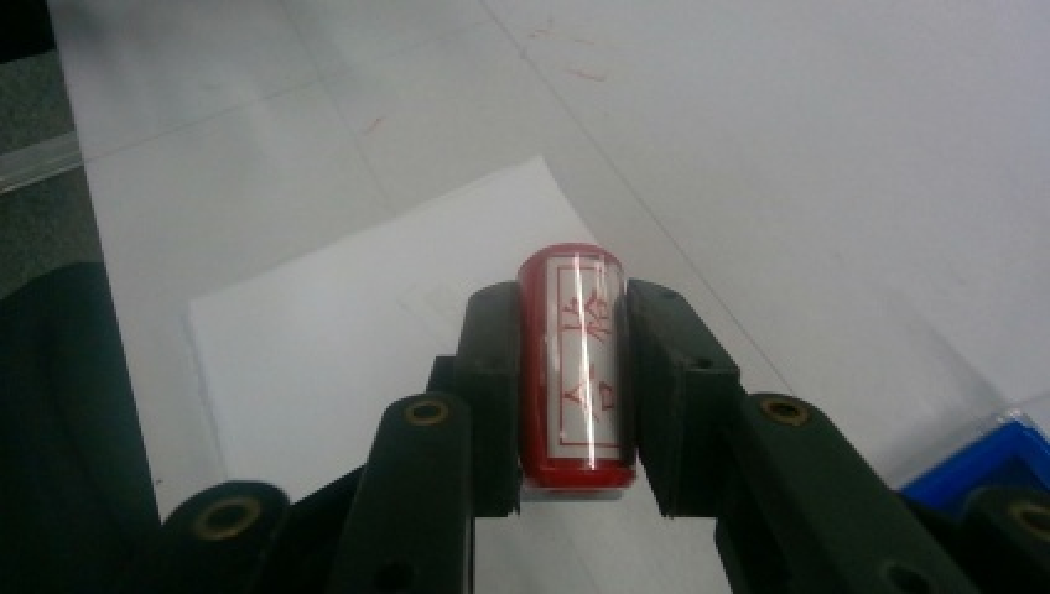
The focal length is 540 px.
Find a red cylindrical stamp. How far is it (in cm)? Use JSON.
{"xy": [578, 436], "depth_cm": 8.8}
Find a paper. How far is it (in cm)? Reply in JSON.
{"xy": [323, 337], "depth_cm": 19.0}
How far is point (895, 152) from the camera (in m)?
0.23
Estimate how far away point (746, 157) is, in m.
0.23
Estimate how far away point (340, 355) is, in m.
0.19
